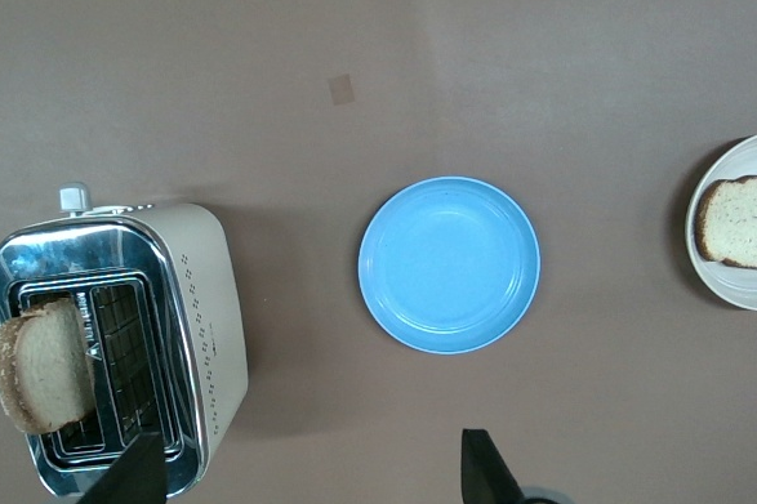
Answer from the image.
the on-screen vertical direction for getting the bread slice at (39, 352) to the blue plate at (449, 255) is up
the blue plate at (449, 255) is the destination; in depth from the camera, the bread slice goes farther
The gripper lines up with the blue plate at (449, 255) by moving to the right.
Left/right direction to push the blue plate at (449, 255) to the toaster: left.
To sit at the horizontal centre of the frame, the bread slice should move right.
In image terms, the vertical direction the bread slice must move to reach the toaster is up.
